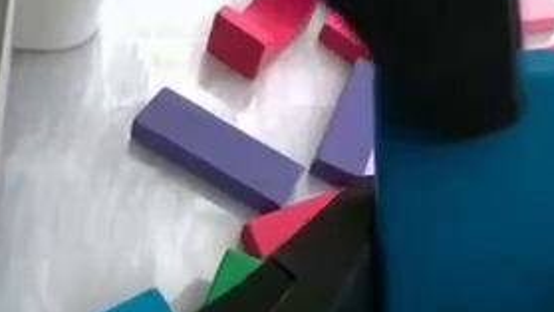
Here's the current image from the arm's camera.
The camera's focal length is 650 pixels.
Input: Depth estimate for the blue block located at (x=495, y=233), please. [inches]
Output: 3.1 in.
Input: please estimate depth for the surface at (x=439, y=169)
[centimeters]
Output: Roughly 7.8 cm.
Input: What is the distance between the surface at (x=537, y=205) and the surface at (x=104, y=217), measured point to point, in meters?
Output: ~0.236 m
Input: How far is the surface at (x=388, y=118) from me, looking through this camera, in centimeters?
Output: Roughly 7.9 cm from the viewpoint.
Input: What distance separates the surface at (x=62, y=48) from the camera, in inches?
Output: 12.8 in.
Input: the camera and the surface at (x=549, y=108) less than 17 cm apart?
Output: Yep
